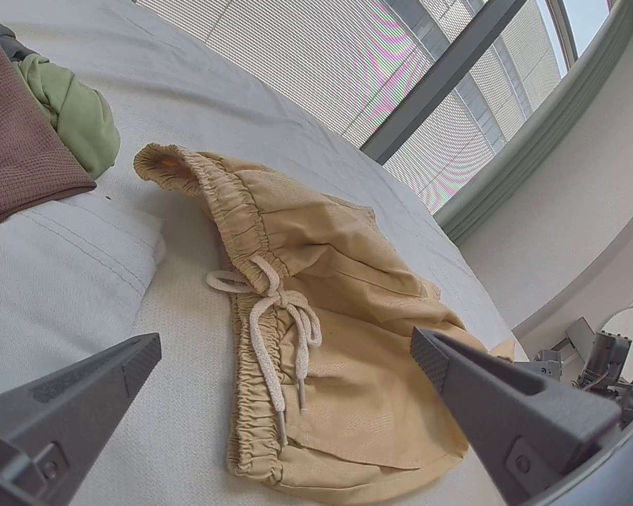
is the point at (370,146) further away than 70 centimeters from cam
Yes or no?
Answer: yes
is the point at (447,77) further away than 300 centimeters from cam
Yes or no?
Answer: no
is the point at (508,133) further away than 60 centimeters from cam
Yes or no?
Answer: yes
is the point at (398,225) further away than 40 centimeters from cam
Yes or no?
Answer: yes
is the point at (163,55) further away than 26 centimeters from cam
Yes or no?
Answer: yes
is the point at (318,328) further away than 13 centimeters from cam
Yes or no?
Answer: yes
